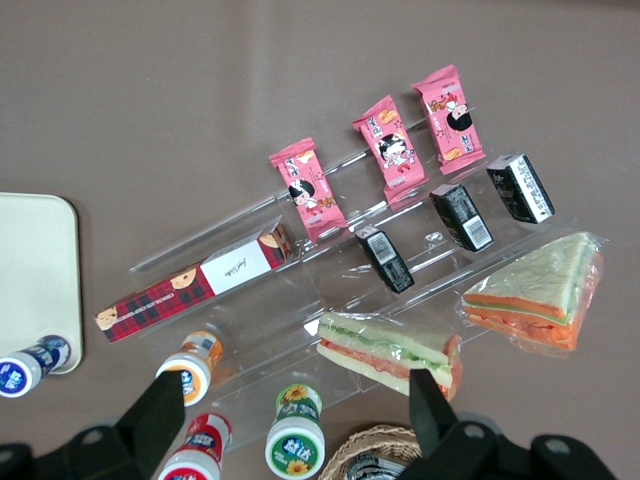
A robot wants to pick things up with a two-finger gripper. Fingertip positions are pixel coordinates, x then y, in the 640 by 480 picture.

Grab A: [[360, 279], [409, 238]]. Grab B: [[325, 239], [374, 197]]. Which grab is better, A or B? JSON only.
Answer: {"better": "A", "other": "misses"}

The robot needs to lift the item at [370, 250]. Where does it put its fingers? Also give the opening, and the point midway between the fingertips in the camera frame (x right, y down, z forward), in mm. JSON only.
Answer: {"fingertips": [[363, 268], [403, 245]], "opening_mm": 52, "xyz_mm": [67, 19, 441]}

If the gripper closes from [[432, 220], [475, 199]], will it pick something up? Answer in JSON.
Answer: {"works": true}

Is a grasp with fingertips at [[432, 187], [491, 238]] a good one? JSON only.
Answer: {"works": false, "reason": "blocked"}

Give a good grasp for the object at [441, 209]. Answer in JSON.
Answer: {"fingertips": [[438, 229], [477, 204]]}

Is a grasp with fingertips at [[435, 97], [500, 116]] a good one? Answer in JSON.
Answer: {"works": false, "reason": "finger_hits_object"}

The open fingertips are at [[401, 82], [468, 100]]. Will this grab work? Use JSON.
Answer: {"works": true}

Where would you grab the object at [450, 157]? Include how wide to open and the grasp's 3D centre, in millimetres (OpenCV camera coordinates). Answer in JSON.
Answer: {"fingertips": [[414, 132], [469, 106]], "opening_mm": 78, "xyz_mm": [151, -156, 493]}

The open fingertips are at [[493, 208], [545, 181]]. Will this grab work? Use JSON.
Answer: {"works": true}

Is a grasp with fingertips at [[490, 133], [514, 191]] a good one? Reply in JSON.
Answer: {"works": false, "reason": "finger_hits_object"}

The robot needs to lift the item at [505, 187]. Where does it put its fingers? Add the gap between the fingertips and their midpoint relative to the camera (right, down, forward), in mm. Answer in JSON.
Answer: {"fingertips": [[483, 196], [549, 182]], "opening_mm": 76, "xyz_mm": [217, -58, 431]}

